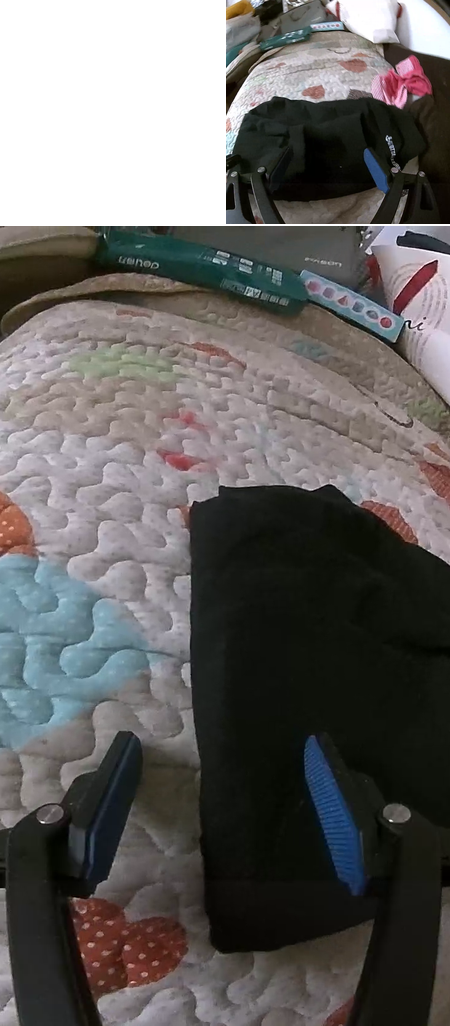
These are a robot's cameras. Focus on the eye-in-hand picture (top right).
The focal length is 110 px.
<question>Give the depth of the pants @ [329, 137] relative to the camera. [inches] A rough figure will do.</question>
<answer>6 in</answer>
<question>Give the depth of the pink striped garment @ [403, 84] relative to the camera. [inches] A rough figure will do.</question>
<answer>10 in</answer>
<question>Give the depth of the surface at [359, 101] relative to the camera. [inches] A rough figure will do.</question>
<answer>7 in</answer>
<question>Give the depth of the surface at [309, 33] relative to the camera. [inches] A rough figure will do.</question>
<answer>18 in</answer>
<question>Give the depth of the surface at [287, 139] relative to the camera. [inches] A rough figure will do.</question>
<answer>6 in</answer>
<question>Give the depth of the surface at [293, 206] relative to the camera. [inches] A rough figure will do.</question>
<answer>4 in</answer>
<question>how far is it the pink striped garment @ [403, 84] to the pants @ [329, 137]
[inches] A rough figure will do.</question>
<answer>9 in</answer>
